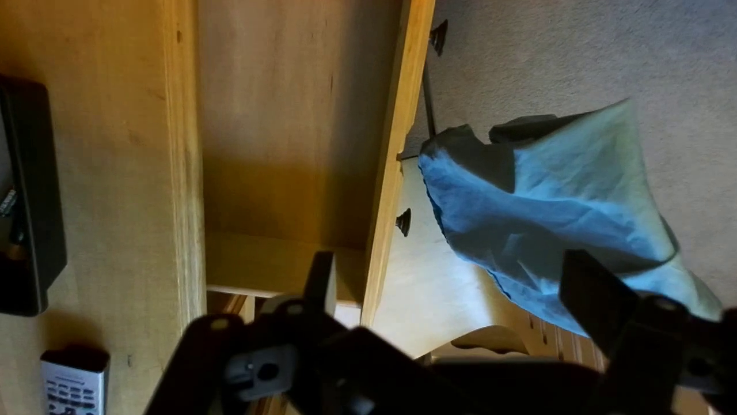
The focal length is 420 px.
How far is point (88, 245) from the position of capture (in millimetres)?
338

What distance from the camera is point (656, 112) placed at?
1038 mm

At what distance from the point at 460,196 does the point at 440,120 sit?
53.7cm

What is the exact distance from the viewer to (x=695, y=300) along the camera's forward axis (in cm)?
29.9

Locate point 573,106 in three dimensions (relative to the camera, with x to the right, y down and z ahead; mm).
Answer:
(496, -252, 1036)

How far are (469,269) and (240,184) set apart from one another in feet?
1.458

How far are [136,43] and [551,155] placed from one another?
0.303 m

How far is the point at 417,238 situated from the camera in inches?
28.83

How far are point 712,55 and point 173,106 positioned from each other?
3.911ft

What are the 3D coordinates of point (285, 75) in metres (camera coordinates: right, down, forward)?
(-0.086, -0.136, 0.428)

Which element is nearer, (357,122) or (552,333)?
(357,122)

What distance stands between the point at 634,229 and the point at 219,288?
360mm

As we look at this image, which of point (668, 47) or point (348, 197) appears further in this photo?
point (668, 47)

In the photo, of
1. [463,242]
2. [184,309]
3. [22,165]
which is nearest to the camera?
[22,165]

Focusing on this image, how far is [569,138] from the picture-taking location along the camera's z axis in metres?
0.316

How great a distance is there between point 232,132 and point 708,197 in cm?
125.2

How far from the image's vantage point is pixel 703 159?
108.8cm

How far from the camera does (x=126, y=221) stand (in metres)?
0.328

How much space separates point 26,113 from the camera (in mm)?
267

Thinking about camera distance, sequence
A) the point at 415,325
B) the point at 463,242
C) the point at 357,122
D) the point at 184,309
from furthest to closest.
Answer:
the point at 415,325
the point at 463,242
the point at 357,122
the point at 184,309

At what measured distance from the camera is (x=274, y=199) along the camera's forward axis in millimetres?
485

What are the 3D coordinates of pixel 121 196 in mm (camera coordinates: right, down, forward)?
(-189, -10, 320)

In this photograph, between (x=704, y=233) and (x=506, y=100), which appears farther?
(x=704, y=233)
